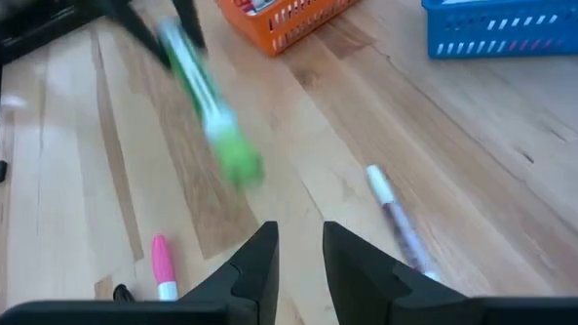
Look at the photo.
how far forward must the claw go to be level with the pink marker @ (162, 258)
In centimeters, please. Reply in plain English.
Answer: Along the gripper's pointing direction, the pink marker @ (162, 258) lies ahead of the fingertips by 9.5 cm.
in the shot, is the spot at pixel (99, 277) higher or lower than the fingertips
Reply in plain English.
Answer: In the shot, the spot at pixel (99, 277) appears lower than the fingertips.
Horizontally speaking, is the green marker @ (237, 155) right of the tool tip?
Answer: No.
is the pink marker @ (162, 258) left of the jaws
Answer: Yes.
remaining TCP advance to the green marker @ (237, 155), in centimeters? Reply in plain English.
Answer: Looking down the gripper's axis, the fingertips are behind the green marker @ (237, 155) by 3.7 cm.
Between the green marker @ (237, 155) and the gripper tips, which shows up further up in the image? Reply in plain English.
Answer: In the image, the green marker @ (237, 155) appears further up.
